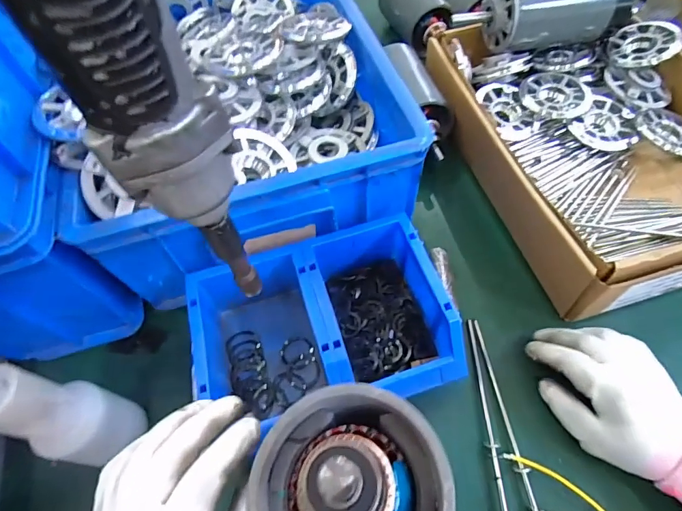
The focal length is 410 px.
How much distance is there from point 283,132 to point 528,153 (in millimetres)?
283

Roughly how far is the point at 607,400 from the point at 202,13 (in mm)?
614

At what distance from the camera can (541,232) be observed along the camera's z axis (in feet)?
1.221

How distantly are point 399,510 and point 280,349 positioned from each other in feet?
0.821

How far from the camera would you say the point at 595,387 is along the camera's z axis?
12.30 inches

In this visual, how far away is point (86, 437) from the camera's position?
1.010 feet

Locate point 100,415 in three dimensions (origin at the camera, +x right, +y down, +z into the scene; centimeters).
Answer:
(-17.8, 11.8, 31.6)

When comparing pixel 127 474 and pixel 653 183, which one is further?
pixel 653 183

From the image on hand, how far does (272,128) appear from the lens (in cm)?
40.0

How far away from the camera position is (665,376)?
12.87 inches

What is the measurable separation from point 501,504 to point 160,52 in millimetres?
366

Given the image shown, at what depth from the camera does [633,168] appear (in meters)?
0.437

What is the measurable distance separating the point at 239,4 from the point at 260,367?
46.3 cm

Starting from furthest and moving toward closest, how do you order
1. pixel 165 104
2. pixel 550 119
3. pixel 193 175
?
pixel 550 119, pixel 193 175, pixel 165 104

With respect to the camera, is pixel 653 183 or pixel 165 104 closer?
pixel 165 104

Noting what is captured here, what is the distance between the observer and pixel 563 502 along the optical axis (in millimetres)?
320

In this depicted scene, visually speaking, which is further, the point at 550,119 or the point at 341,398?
the point at 550,119

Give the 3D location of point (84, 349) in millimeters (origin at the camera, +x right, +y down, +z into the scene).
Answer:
(-254, 93, 421)

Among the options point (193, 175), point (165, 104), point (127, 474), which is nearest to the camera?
point (165, 104)

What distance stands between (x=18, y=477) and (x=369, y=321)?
31.8 cm

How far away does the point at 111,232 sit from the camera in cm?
31.9

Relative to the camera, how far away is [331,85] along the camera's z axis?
1.410 feet

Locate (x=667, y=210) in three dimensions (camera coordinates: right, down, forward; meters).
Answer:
(0.332, -0.046, 0.403)
